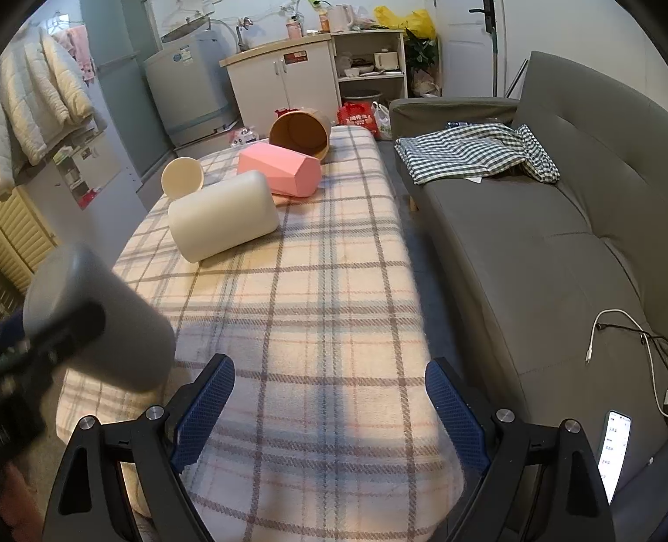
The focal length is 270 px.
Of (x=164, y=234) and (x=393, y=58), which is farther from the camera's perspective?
(x=393, y=58)

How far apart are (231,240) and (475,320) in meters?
0.44

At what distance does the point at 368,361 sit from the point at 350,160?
30.0cm

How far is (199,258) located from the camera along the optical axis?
247 mm

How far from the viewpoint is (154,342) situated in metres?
0.14

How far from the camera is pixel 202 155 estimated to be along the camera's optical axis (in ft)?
5.61

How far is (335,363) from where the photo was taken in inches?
6.84

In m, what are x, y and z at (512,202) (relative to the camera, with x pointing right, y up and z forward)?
(0.468, 0.185, 0.576)

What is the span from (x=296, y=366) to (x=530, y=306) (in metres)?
0.43

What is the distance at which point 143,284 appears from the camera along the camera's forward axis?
0.26 m

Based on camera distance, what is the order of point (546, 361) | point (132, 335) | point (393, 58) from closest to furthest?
point (132, 335) < point (546, 361) < point (393, 58)

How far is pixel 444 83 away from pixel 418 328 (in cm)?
217.4

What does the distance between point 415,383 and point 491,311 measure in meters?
0.33

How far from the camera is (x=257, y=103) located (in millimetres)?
1563

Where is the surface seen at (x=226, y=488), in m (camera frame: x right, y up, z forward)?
(-0.069, -0.137, 0.118)

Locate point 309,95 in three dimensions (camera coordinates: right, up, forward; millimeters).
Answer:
(-161, 1210, 1550)

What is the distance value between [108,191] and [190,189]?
118.1cm

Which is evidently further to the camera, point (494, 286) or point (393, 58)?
point (393, 58)

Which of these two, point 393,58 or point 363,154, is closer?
point 363,154

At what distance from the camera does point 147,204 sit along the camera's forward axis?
4.510ft

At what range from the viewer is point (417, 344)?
17.3 cm

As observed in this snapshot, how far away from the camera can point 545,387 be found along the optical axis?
11.17 inches

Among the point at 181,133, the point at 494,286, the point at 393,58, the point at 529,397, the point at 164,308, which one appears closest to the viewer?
the point at 164,308
